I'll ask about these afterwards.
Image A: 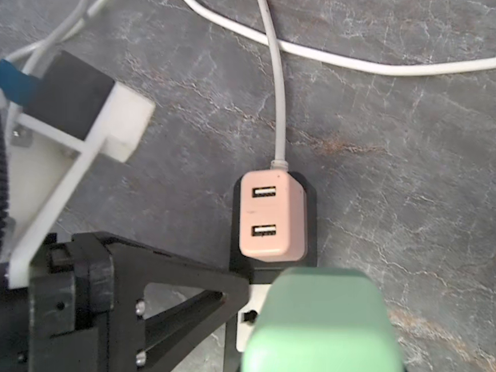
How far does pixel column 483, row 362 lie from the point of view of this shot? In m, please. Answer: It's roughly 0.210 m from the lens.
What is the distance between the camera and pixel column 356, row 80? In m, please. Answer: Its depth is about 0.275 m.
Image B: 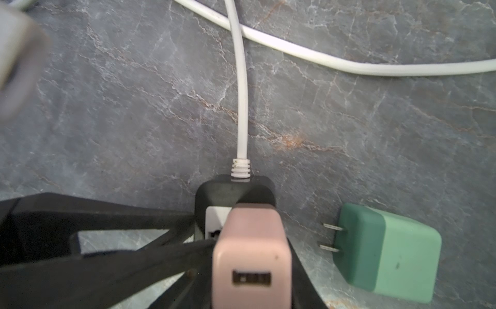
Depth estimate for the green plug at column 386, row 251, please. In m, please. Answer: Somewhere near 0.097 m.
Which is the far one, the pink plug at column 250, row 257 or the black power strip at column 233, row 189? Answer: I'd go with the black power strip.
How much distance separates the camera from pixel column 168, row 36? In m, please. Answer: Its depth is about 0.145 m.
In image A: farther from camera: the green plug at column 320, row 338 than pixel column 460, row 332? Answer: no
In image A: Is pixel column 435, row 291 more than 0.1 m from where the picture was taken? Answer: yes
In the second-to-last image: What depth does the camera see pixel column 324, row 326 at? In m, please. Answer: I'd estimate 0.062 m.
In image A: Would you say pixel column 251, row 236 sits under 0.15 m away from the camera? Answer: no
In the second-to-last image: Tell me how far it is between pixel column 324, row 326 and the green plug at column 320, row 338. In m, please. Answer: 0.002 m or so.
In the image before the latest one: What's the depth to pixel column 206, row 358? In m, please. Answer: It's about 0.265 m away.
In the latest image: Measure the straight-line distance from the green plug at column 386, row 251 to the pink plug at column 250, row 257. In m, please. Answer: Somewhere around 0.089 m.
